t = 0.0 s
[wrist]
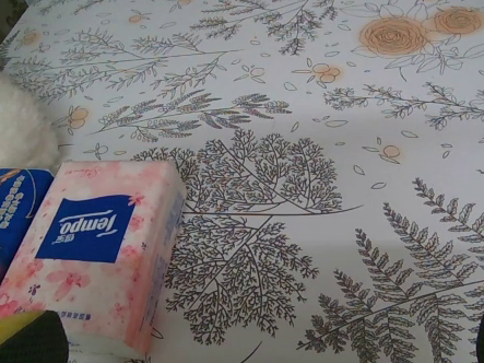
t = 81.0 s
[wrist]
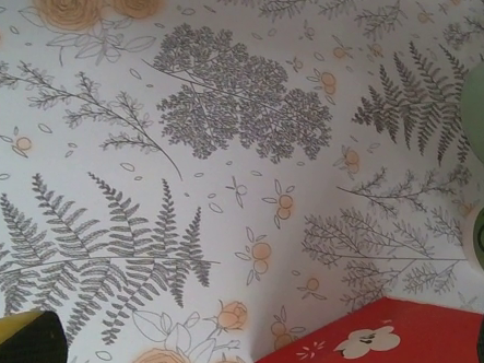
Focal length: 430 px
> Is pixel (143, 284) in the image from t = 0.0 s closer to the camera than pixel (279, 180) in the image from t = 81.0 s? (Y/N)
Y
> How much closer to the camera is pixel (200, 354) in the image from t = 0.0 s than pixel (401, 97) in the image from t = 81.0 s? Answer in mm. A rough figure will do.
168
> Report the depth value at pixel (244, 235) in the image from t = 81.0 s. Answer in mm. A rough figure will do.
279
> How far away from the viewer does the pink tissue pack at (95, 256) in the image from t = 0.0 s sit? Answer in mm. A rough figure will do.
157
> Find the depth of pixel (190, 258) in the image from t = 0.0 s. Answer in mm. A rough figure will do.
183
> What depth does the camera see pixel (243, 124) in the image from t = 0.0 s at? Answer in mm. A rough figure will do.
227
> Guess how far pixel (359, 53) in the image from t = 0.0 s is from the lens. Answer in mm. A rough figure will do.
248
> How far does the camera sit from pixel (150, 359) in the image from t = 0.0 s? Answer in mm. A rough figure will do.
160
